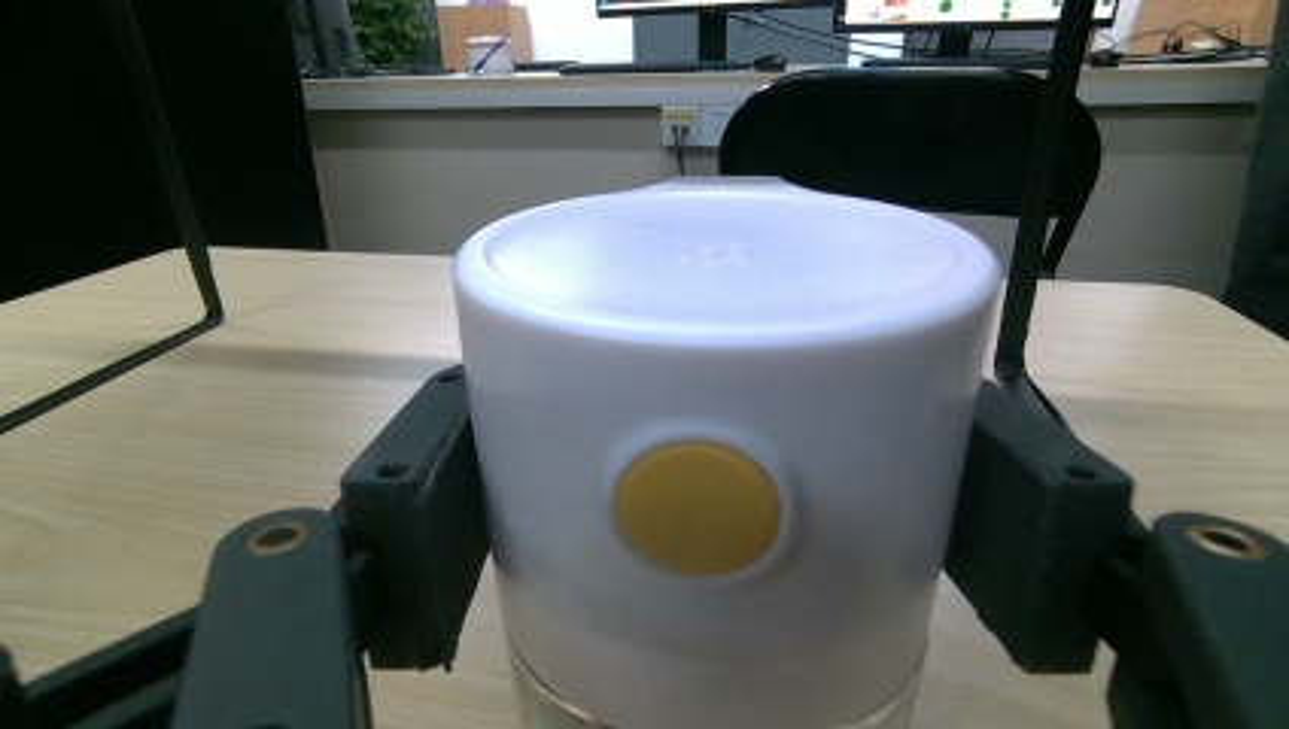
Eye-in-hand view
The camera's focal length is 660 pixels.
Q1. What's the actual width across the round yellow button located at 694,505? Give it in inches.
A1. 0.6in.

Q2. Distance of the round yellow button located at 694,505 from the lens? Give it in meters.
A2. 0.060m.

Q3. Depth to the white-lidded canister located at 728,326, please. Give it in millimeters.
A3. 56mm.

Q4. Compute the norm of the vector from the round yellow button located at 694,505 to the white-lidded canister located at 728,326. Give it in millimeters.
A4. 17mm.

